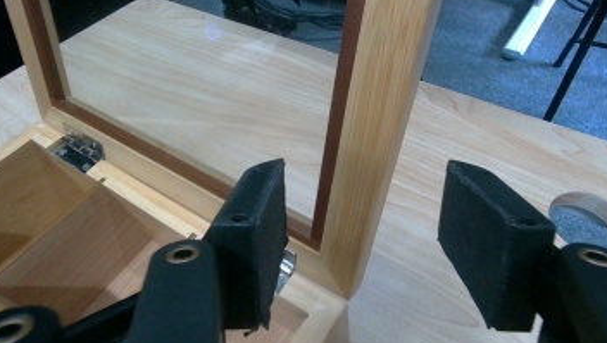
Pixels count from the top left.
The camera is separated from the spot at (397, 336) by 0.209 m.
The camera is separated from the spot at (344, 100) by 0.120 m.
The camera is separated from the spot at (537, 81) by 1.157 m.
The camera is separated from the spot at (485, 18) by 1.414 m.
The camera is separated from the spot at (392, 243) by 0.245 m.
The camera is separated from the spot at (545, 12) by 1.340 m.
